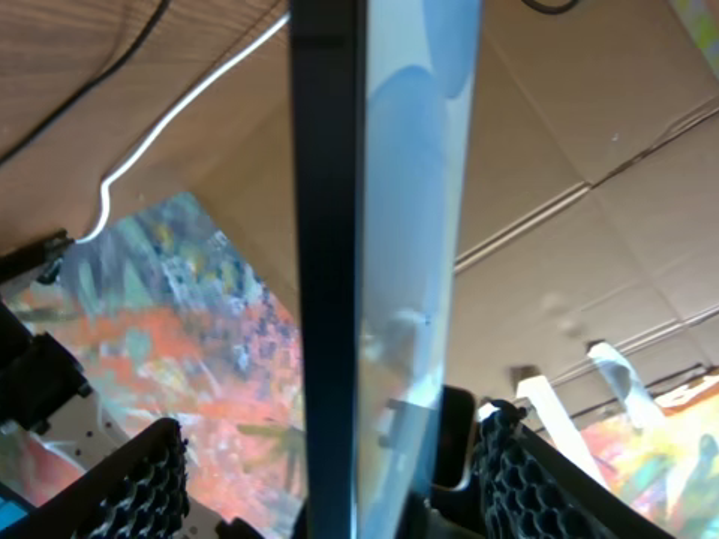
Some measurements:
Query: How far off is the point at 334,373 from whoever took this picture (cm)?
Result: 6.7
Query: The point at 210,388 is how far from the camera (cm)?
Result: 117.8
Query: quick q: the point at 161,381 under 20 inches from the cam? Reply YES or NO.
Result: NO
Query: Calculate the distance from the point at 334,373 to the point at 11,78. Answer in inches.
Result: 11.6
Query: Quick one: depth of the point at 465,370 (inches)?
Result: 40.3
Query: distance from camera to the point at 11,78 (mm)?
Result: 255
